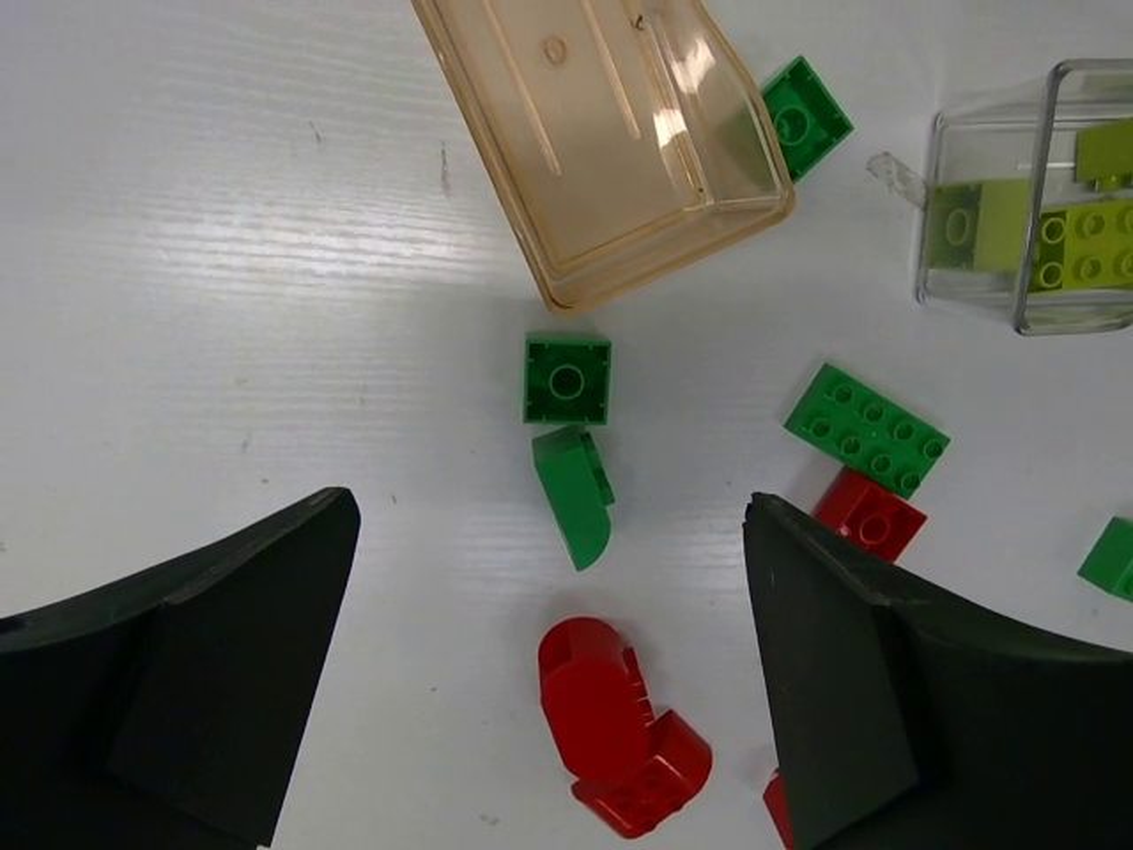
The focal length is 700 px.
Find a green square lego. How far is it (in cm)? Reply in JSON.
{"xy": [569, 367], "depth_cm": 25.5}
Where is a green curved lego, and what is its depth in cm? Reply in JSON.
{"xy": [569, 461], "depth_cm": 25.4}
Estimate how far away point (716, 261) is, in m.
0.270
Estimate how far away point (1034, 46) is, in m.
0.257
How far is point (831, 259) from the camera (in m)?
0.273
